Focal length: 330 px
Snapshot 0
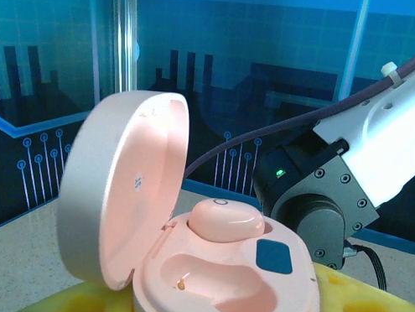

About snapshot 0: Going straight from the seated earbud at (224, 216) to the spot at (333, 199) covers 139 millimetres.
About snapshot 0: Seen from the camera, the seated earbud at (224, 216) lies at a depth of 81 millimetres.
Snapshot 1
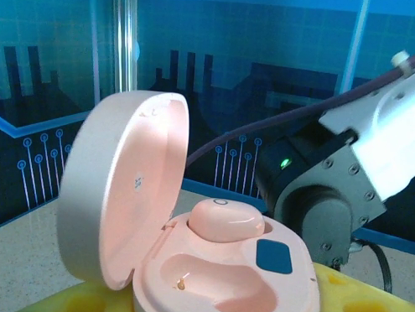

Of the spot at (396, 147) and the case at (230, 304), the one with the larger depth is the spot at (396, 147).
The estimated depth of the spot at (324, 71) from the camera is 621 millimetres.
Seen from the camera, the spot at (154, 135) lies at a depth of 87 millimetres.
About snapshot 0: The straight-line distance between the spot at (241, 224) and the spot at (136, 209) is 27 millimetres.
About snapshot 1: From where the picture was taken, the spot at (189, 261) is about 70 millimetres away.
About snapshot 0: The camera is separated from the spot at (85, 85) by 721 millimetres.
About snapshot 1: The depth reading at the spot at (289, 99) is 664 millimetres.
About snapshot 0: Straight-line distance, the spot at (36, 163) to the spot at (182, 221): 652 millimetres.
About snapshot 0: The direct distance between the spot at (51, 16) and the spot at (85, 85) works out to 151 millimetres.
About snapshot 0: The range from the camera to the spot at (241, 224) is 80 millimetres.
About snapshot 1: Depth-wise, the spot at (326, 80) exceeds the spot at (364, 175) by 435 millimetres.
